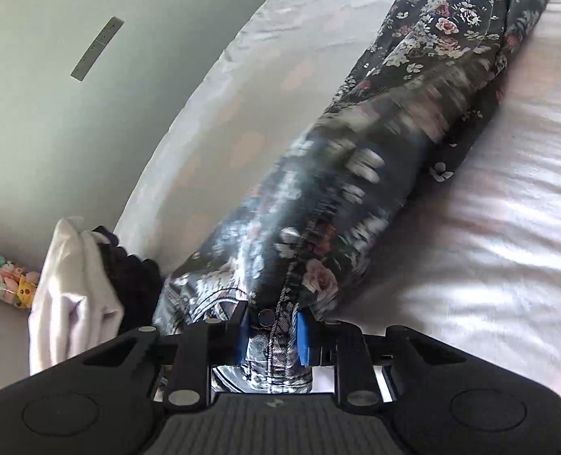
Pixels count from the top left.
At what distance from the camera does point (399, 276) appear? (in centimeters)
17.7
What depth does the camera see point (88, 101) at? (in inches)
53.3
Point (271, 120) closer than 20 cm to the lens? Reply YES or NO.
NO.
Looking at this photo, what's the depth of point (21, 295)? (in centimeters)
125.4
